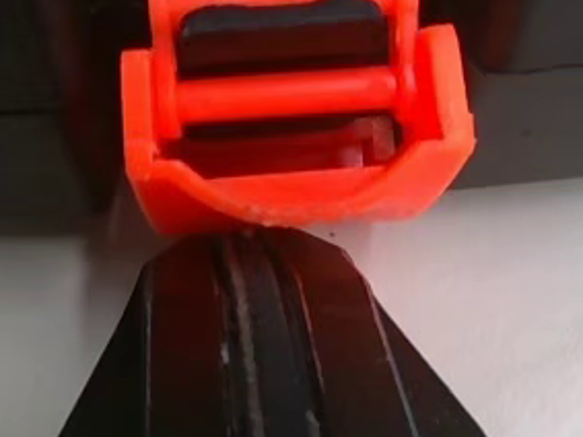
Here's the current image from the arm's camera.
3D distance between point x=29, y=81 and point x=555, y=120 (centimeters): 5.2
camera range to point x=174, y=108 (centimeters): 6.6
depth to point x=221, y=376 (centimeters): 6.4
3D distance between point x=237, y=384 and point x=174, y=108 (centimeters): 2.3
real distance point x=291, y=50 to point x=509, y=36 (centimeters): 1.9
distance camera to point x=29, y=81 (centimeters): 6.7
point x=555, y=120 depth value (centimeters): 8.4
